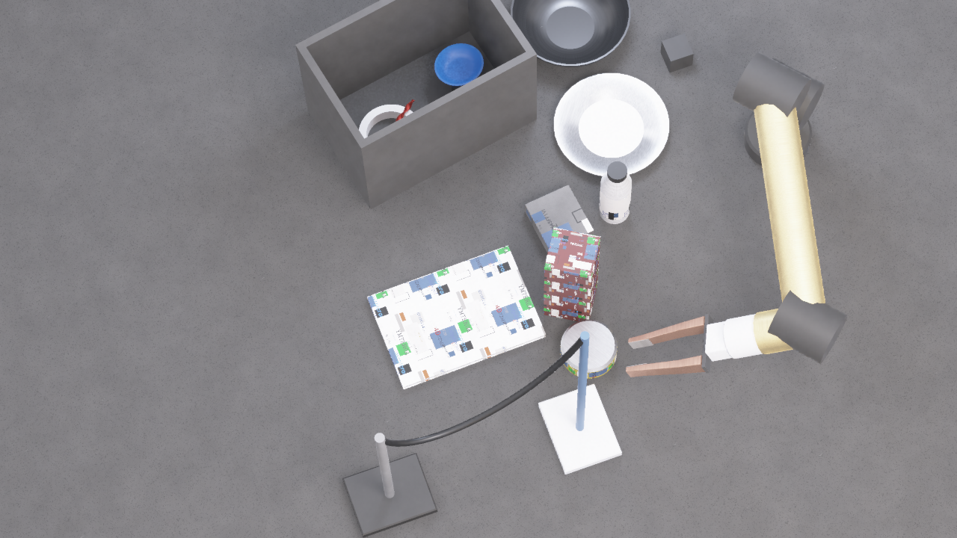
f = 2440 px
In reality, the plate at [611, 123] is 0.18 m wide.
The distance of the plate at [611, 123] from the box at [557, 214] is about 0.19 m.
